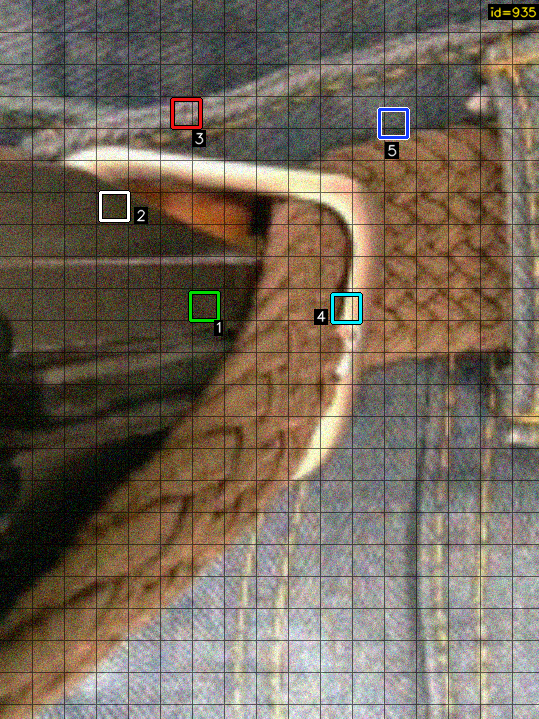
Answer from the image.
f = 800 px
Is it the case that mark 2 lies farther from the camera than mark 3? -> Nope
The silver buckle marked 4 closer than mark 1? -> Nope
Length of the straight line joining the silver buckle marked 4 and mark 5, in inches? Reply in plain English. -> Estimated: 1.0 inches.
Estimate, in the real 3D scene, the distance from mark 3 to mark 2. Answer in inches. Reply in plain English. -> 1.5 inches or so.
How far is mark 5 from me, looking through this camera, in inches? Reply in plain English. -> Roughly 4.0 inches.
